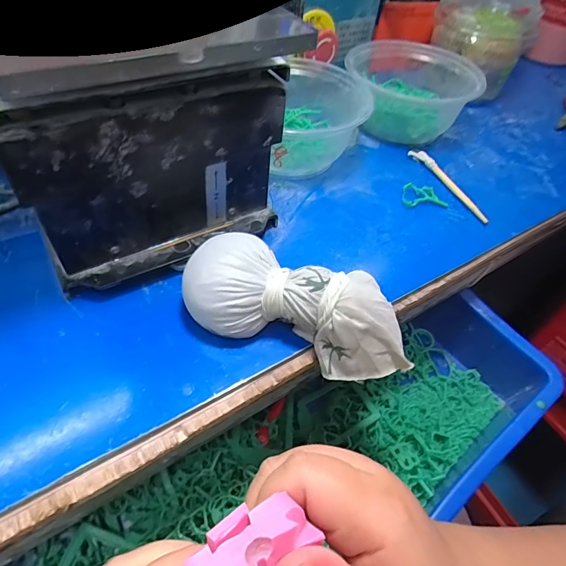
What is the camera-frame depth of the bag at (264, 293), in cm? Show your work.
Opposite edges: (181, 288), (413, 364)
Physical span across the view ~ 14.9 cm
Span in the image = sqrt((413 - 181)**2 + (364 - 288)**2) = 244 px
Focal length ~ 400 px
Distance = focal length * physical span / span in the image = 400 * 14.9 / 244 = 24.4 cm
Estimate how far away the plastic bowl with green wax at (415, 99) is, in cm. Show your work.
Opposite edges: (346, 69), (481, 69)
Physical span across the view ~ 14.2 cm
Span in the image = 481 - 346 = 135 px
Distance = focal length * physical span / span in the image = 400 * 14.2 / 135 = 42.1 cm
